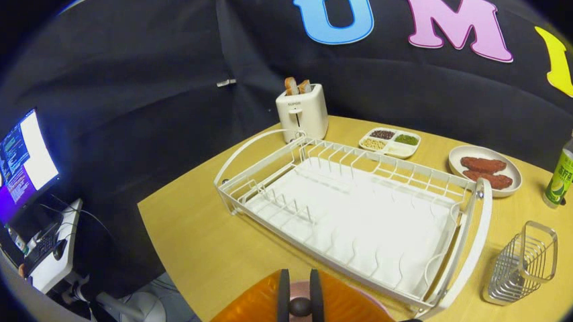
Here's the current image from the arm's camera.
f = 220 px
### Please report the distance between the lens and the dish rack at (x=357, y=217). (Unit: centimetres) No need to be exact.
34 cm

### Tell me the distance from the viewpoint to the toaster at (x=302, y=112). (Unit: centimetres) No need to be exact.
59 cm

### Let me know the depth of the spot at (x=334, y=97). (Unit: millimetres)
861 mm

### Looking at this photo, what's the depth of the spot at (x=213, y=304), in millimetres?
240 mm

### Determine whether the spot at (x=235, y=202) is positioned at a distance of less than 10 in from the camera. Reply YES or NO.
NO

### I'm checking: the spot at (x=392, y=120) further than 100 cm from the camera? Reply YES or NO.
NO

